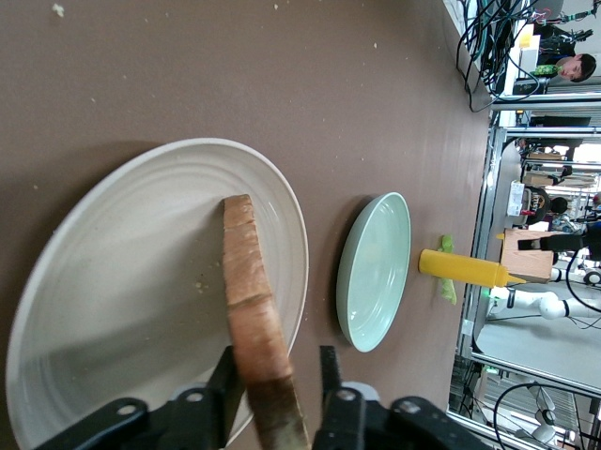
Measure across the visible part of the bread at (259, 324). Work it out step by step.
Physical size ≈ 2.1 cm
Edge pixels: (230, 332), (280, 320)
Size in pixels = √((280 − 230)² + (332 − 320)²) = 51 px
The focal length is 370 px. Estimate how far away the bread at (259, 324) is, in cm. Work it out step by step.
Depth = focal length × physical size ÷ size in pixels = 370 × 2.1 ÷ 51 = 15.2 cm
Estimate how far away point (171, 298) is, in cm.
21.3
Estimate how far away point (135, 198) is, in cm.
18.0
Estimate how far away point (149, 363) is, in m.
0.206
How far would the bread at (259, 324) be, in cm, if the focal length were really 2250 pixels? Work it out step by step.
Depth = focal length × physical size ÷ size in pixels = 2250 × 2.1 ÷ 51 = 92.6 cm
